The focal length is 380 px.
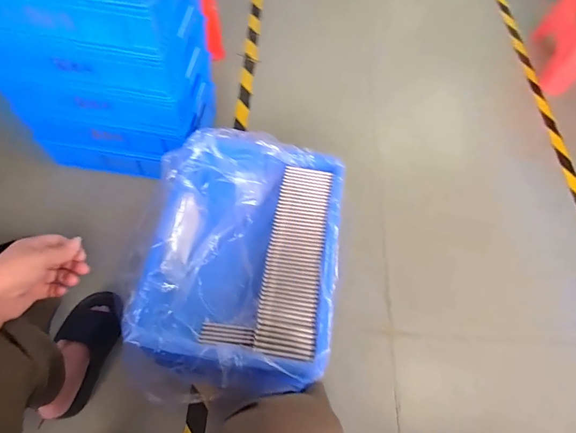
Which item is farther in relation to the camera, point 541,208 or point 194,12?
point 541,208

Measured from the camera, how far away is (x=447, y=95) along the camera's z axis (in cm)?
182.2

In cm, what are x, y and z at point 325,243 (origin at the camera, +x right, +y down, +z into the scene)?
(6.7, 4.7, 66.9)

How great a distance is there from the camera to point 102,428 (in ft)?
2.700

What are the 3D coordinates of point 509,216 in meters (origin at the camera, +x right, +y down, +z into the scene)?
(0.812, -0.001, 1.392)

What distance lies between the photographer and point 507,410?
1.152 metres

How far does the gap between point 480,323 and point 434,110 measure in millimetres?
1048

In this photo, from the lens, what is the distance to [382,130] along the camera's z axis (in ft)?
6.912

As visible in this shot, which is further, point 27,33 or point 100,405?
point 100,405

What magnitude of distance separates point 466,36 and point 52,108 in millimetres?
1757

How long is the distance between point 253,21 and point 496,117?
1.010m

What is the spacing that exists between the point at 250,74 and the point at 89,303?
836mm

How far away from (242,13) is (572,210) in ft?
4.163

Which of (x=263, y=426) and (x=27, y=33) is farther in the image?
(x=27, y=33)

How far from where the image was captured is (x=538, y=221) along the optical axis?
4.130ft

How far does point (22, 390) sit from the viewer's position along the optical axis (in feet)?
1.573

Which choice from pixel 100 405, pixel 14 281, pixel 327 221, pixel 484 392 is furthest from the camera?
pixel 484 392

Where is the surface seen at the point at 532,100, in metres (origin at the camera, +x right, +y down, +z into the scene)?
(0.856, -0.406, 1.326)

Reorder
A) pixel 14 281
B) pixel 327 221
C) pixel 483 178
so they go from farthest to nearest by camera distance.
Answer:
pixel 483 178 → pixel 327 221 → pixel 14 281

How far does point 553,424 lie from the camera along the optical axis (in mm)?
1034

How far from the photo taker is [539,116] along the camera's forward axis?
1296 mm

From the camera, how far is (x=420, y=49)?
1.996 m

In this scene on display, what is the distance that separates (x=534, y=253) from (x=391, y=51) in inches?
54.13
